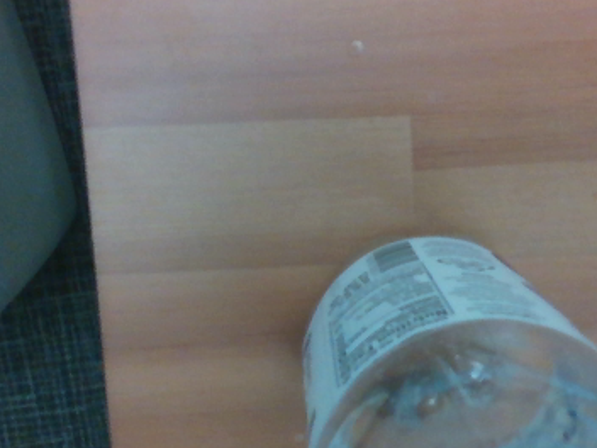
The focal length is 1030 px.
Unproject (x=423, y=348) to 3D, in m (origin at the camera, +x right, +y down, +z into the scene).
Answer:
(0.022, 0.022, 0.182)

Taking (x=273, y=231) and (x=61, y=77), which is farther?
(x=61, y=77)

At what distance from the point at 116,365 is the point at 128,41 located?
95mm

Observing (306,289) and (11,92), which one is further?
(11,92)

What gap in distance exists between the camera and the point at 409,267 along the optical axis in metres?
0.240

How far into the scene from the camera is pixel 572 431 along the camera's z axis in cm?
15.8

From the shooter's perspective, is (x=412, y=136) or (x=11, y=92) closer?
(x=412, y=136)

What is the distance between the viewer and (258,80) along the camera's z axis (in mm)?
296

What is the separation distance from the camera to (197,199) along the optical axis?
30.1 centimetres

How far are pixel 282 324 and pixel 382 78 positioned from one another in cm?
7.9

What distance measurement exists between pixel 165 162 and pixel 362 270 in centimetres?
7.3

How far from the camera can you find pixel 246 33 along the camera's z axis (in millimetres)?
294

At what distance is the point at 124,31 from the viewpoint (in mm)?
294

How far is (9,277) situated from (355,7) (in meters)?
0.327

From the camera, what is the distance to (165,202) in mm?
301

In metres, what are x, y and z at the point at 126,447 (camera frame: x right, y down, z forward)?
(-0.052, 0.068, 0.313)

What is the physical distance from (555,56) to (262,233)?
0.099m

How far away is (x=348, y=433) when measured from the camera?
176 millimetres

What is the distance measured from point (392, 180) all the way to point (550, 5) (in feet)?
0.219

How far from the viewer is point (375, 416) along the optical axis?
0.175m

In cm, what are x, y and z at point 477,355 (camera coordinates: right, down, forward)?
(3.1, 2.3, 17.7)
